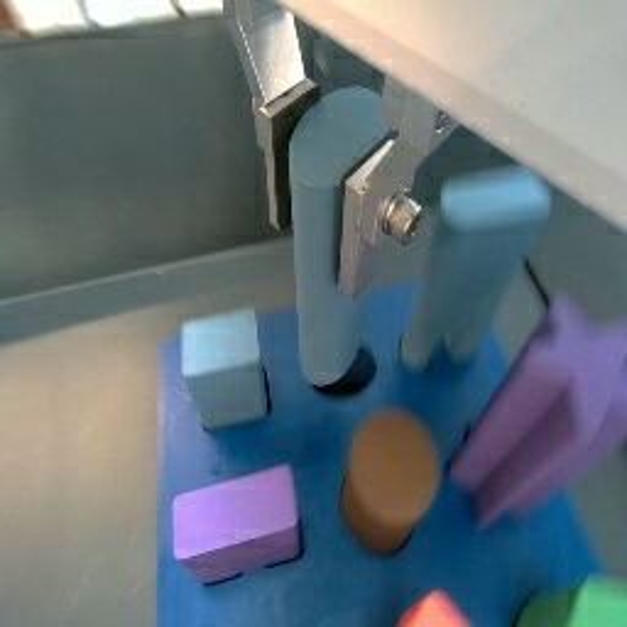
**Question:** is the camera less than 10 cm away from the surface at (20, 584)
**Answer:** Nope.

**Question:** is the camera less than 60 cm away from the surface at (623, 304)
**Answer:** Yep.

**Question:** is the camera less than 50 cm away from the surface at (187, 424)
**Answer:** Yep.

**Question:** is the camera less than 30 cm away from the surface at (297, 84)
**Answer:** Yep.

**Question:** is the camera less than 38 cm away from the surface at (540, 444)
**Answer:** Yep.

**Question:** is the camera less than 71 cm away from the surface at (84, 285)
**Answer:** Yep.

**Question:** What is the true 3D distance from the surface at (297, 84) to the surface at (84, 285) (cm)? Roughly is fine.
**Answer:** 30 cm.

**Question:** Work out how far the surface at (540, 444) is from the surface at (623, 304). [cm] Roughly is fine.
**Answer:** 21 cm.

